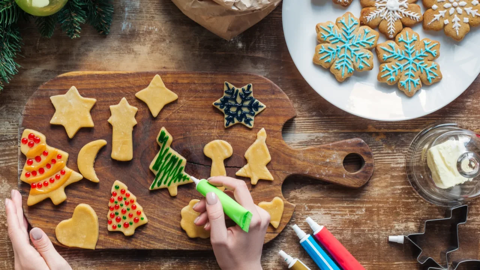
### please estimate depth for the christmas tree cookie at (45, 169)
approx. 593 millimeters

### Depth to the small star cookie at (72, 111), please.
approx. 595 millimeters

### What distance is the blue icing snowflake cookie at (345, 46) from the camera at?
approx. 606 millimeters

### At what distance from the camera does the mushroom-shaped cookie at (218, 156) appear?
approx. 601 millimeters

### How far from the camera would you say the green icing pen at (226, 203) is?
approx. 541 millimeters

### Not the pixel distance, the real one: how far is the blue icing snowflake cookie at (345, 46) from the small star cookie at (72, 111)?
approx. 349 millimeters

